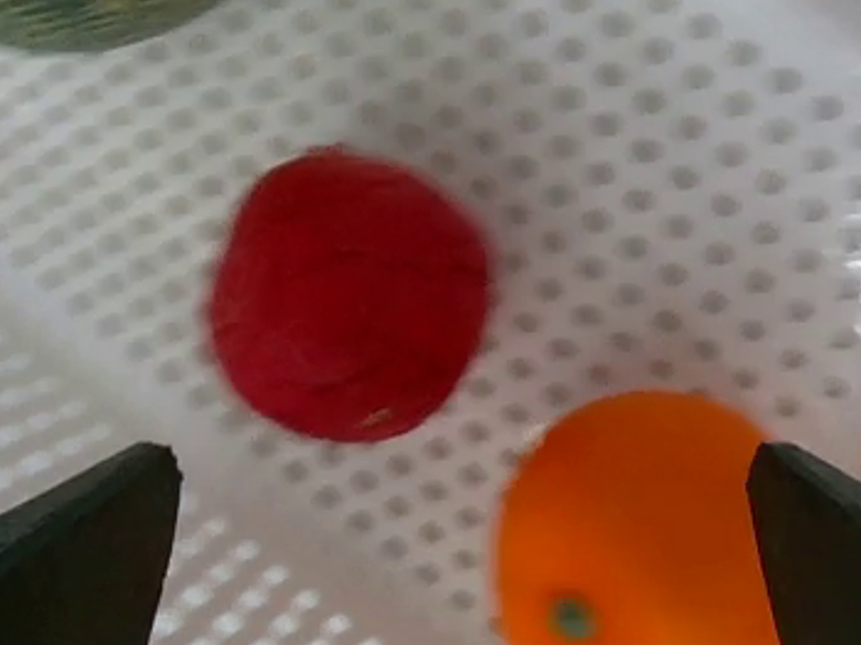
Query: The orange ball at (630,587) or the white perforated basket at (845,114): which is farther from the fingertips of the gripper?
Result: white perforated basket
Query: To land on the white perforated basket at (845,114), should the red ball at (353,286) move up or down on screen?
Result: up
Query: The white perforated basket at (845,114) is the target. Which way does the red ball at (353,286) have to move in the image to reach it, right or left?
Result: right
